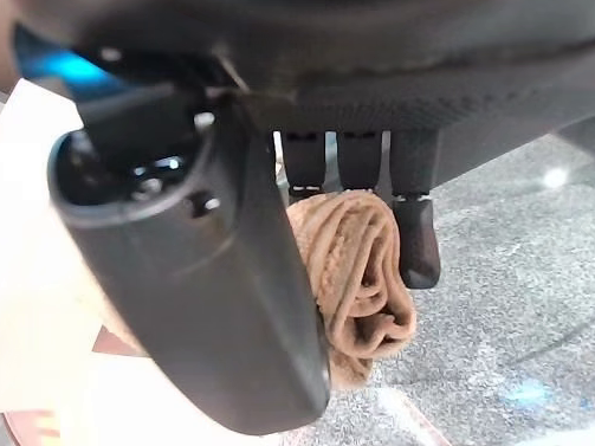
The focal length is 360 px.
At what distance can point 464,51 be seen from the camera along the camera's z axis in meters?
0.051

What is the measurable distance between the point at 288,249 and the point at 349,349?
3.8 centimetres

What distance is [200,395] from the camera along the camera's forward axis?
0.079 metres

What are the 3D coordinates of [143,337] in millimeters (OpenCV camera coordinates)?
(-28, 21, 68)

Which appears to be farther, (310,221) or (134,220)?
(310,221)

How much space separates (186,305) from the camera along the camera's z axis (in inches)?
2.51

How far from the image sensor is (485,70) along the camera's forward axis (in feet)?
0.176

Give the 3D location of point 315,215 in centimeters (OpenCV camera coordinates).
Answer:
(0.5, -0.2, 9.2)

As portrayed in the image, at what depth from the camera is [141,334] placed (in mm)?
67

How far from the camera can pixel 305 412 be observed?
3.42 inches

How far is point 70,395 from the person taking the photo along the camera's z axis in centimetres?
26.1

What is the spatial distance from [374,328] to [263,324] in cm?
3.8

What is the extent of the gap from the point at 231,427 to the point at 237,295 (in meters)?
0.043

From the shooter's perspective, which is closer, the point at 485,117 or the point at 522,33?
the point at 522,33

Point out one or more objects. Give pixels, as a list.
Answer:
- bunched cloth [356, 279]

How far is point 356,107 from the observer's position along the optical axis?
0.074 m

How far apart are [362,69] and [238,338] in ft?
0.173

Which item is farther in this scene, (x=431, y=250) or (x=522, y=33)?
(x=431, y=250)
